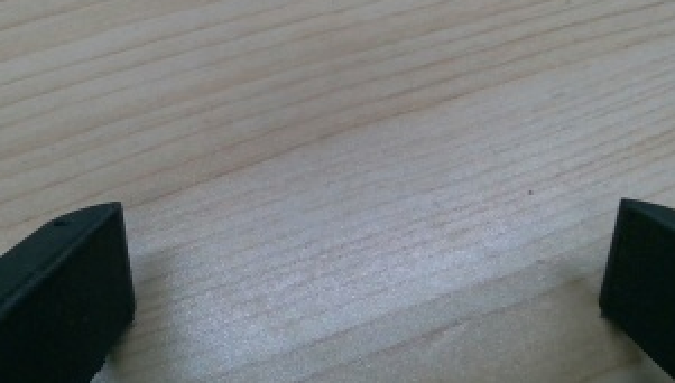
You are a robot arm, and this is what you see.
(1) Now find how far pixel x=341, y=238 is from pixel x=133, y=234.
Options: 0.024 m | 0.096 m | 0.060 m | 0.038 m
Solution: 0.060 m
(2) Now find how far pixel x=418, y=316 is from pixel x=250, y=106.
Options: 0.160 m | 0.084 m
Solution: 0.084 m
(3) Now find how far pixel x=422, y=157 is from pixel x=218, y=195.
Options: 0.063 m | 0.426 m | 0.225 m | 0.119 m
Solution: 0.063 m
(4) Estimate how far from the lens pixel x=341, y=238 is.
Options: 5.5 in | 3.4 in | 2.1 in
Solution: 5.5 in
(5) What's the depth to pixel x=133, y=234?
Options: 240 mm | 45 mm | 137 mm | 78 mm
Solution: 137 mm
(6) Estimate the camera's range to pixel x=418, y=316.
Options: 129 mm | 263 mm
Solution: 129 mm
